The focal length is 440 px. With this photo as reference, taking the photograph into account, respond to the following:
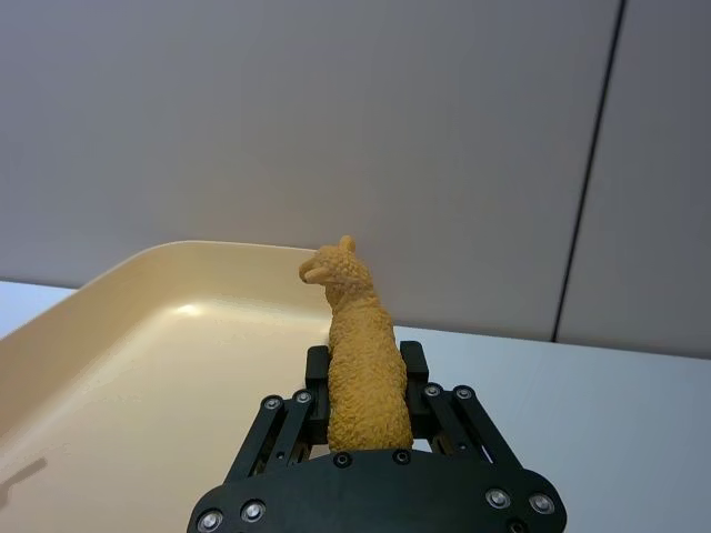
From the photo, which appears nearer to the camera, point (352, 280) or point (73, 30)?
point (352, 280)

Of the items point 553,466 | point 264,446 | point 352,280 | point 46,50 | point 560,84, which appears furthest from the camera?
point 46,50

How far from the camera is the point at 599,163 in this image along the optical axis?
1.175ft

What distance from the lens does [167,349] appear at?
443 millimetres

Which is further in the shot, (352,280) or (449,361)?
(449,361)

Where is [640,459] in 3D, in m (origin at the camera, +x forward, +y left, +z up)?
(0.316, -0.207, -0.141)

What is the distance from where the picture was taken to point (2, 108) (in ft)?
1.488

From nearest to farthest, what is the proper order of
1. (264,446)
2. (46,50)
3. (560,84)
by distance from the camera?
1. (264,446)
2. (560,84)
3. (46,50)

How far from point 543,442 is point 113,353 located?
1.310ft

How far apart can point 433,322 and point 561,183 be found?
0.610ft

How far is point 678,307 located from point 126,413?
0.500 meters

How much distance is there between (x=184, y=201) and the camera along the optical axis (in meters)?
0.462

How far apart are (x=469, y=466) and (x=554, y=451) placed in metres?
0.263

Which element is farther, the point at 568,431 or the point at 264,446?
the point at 568,431

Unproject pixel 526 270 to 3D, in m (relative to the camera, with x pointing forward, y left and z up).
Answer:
(0.414, -0.160, -0.004)

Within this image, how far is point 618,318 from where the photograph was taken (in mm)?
415

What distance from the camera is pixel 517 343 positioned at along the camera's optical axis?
43.2 cm

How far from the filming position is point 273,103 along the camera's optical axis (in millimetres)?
391

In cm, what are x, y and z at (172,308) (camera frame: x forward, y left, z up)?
(49.3, 21.0, -4.7)

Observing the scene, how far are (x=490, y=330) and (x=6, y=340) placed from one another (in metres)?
0.430

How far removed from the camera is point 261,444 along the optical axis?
129mm

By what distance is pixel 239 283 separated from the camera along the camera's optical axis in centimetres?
48.0

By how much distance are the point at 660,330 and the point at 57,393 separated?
0.552 metres
